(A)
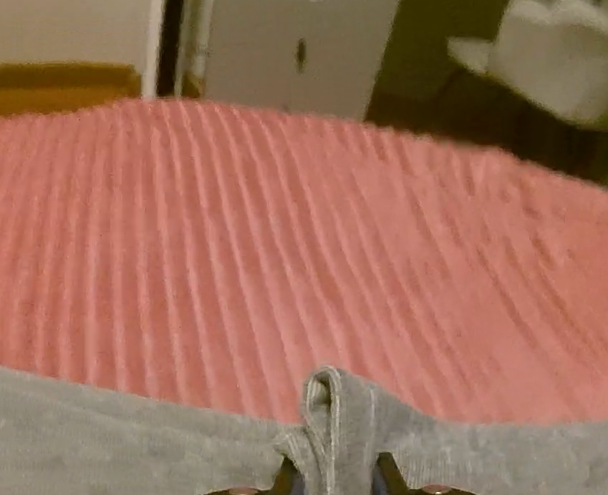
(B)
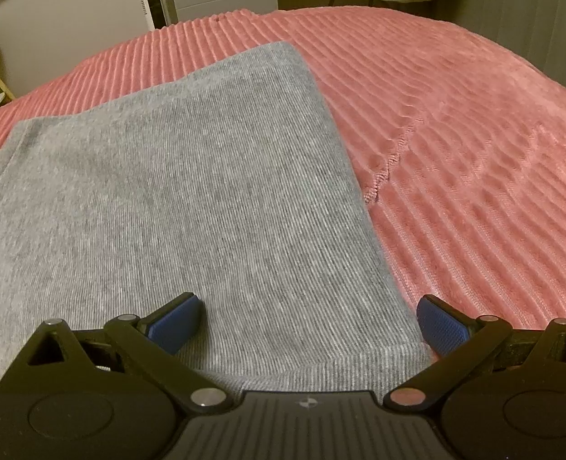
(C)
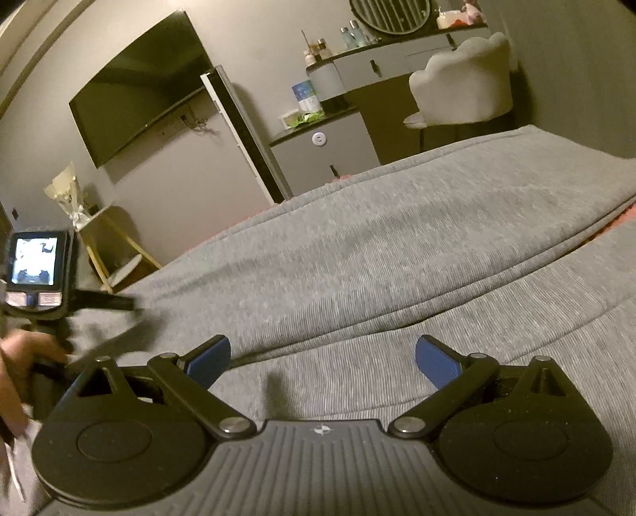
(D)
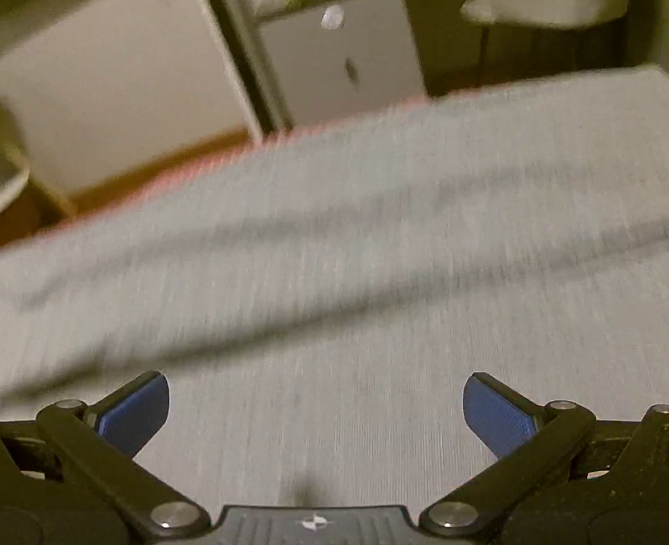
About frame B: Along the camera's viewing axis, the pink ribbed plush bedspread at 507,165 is 174 millimetres out.
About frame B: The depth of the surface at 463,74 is 255 millimetres.
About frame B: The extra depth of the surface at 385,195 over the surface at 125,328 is 86 millimetres.
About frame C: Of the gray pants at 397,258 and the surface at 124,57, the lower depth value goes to the gray pants at 397,258.
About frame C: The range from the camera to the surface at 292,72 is 1233 millimetres.
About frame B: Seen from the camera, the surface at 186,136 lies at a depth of 211 millimetres.
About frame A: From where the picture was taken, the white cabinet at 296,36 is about 1163 millimetres away.
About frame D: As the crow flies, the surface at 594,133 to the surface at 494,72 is 1166 millimetres.
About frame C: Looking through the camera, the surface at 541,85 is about 750 millimetres away.
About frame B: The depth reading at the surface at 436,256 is 145 millimetres.
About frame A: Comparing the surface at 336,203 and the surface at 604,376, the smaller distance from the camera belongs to the surface at 604,376.
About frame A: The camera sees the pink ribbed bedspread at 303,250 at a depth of 280 millimetres.
